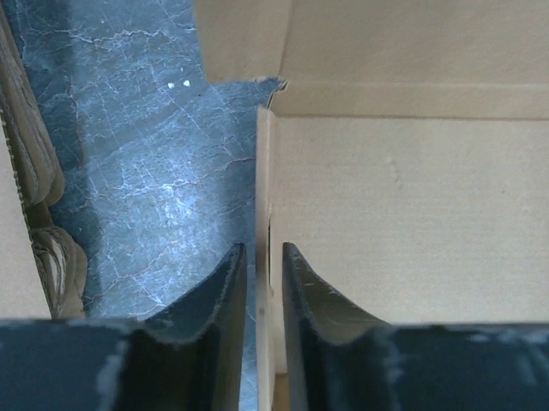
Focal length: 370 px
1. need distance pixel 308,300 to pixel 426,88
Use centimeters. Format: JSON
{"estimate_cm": 10.4}
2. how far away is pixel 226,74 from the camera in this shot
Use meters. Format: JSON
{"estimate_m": 0.131}
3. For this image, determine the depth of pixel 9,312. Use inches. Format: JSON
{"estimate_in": 5.6}
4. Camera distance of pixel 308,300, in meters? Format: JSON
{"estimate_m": 0.090}
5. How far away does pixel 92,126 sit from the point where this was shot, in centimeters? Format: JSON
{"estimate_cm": 16.8}
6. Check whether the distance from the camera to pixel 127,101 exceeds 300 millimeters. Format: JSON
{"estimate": false}
